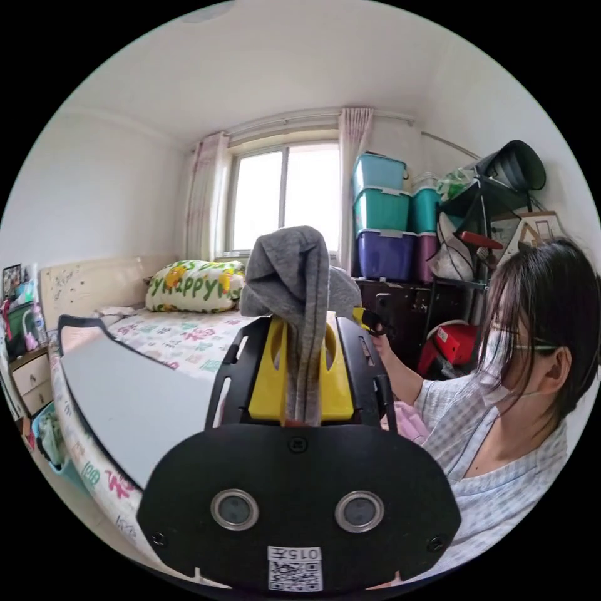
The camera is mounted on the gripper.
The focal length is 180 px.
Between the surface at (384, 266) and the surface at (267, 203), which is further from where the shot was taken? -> the surface at (267, 203)
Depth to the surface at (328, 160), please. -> 205 centimetres
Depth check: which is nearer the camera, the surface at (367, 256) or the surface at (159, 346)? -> the surface at (159, 346)
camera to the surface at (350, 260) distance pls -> 185 centimetres
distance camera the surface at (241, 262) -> 236 centimetres
